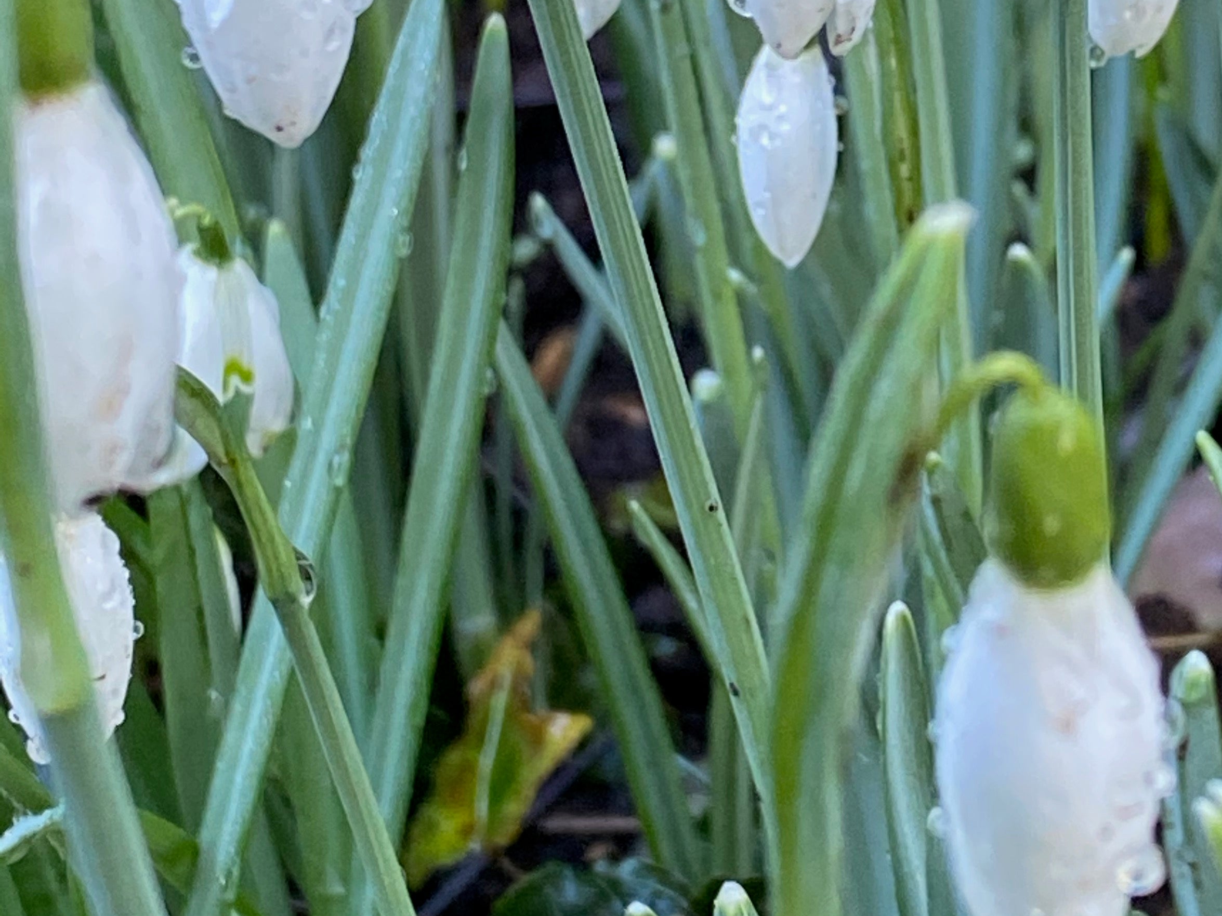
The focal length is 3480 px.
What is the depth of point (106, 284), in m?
0.189
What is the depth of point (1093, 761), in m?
0.186
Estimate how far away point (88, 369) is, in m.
0.190
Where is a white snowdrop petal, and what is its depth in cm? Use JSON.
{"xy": [95, 291], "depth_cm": 18.9}
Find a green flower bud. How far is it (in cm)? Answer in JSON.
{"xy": [1046, 488], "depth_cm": 18.2}
